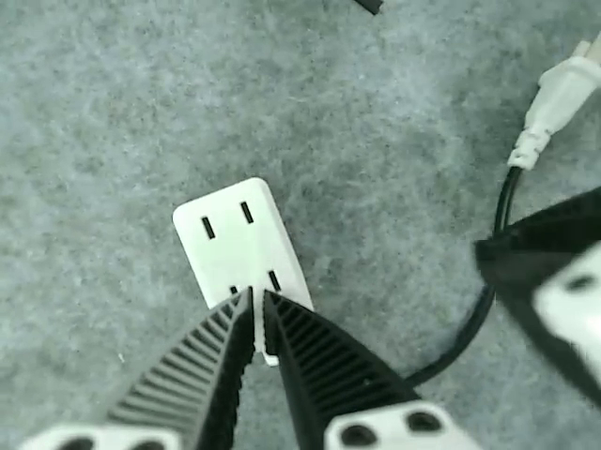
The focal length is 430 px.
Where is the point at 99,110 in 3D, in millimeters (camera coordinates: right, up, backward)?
(-51, 29, -112)

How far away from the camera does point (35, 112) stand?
11.1 centimetres

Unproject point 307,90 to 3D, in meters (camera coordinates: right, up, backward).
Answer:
(0.004, 0.036, -0.117)

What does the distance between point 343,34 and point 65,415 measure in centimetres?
13.7

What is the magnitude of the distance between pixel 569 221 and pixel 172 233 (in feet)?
0.31

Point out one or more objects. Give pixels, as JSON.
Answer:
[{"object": "outlet block", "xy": [235, 245]}]

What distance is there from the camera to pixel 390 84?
0.12 m

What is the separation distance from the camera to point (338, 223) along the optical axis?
126 millimetres

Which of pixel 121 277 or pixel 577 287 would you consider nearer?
pixel 577 287

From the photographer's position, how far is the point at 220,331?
101mm

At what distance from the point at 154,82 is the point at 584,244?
0.340 ft

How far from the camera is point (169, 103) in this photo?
11.4 cm

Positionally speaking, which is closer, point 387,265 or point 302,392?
point 302,392

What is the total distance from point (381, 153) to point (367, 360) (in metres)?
0.06

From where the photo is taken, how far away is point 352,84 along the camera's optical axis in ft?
0.39

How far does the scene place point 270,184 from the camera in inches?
4.78

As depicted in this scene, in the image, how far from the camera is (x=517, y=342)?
0.460 feet
